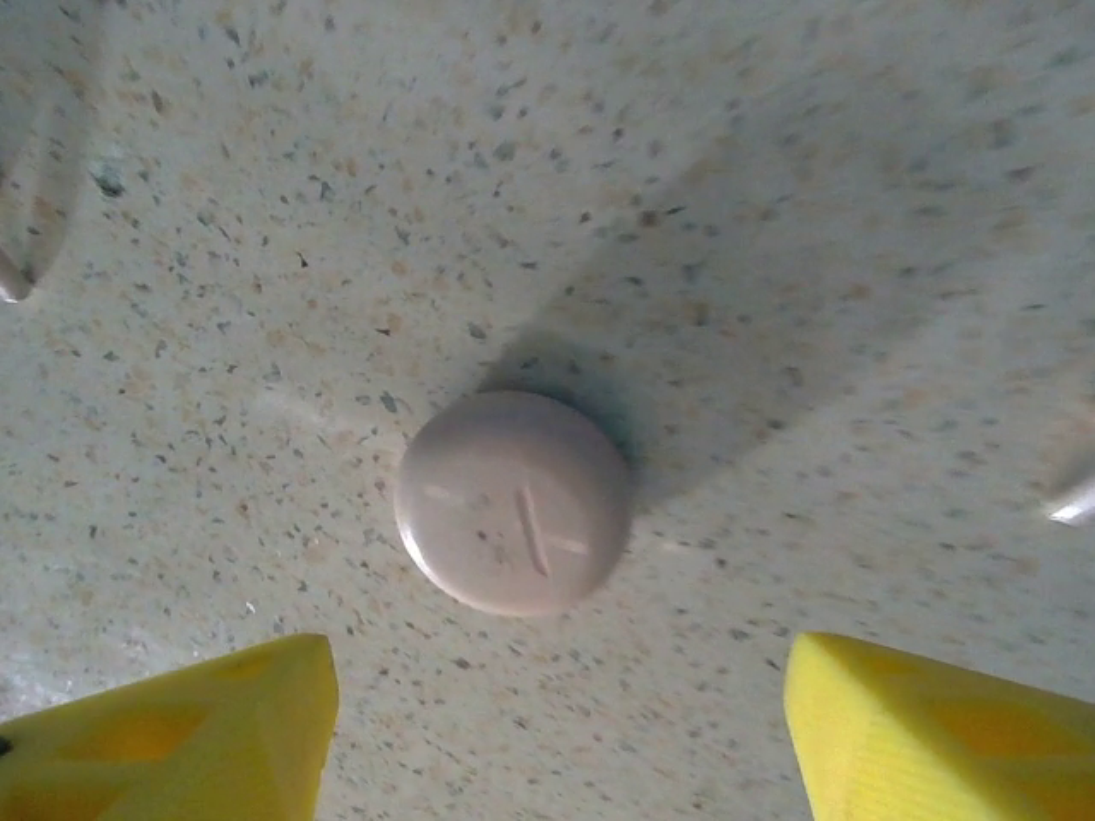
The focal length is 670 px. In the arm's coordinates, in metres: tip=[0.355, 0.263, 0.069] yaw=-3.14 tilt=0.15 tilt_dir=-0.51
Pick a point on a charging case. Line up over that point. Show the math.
Charging case: pixel (515, 500)
Going straight down, the gripper lands at: (585, 525)
Gap right in the picture ~ -0.013 m
Gap up in the picture ~ 0.005 m
Picture right, in the arm's axes = (cos(yaw), sin(yaw)) = (cos(-3.14), sin(-3.14)) = (-1.000, -0.002)
Picture up, in the arm's axes = (-sin(yaw), cos(yaw)) = (0.002, -1.000)
Move = gap right * picture right + gap up * picture up = -0.013 * (-1.000, -0.002) + 0.005 * (0.002, -1.000) = (0.013, -0.005) m
New position = tip + move = (0.355, 0.263) + (0.013, -0.005) = (0.368, 0.258) m
Distance to move = sqrt(0.013**2 + (-0.005)**2) = 0.014 m
Lined up before moving (within 0.02 m)? 0.014 < 0.02, so yes
